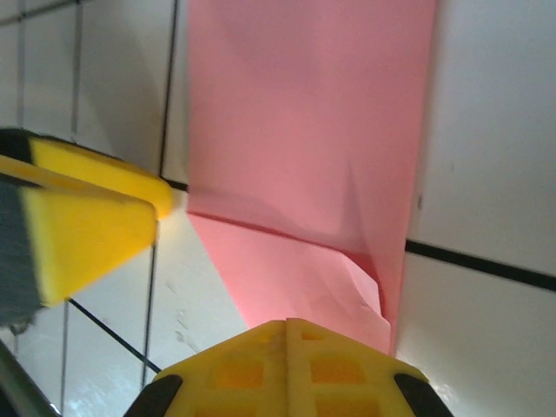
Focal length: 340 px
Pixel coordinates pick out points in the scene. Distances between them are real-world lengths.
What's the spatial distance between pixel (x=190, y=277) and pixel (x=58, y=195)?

7.9 centimetres.

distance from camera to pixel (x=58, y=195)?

9.4 centimetres.

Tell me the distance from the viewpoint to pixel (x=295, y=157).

12.4 centimetres.

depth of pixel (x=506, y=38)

8.5 centimetres.

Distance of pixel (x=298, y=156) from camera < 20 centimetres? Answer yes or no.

Yes.

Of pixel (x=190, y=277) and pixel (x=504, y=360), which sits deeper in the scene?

Pixel (x=190, y=277).

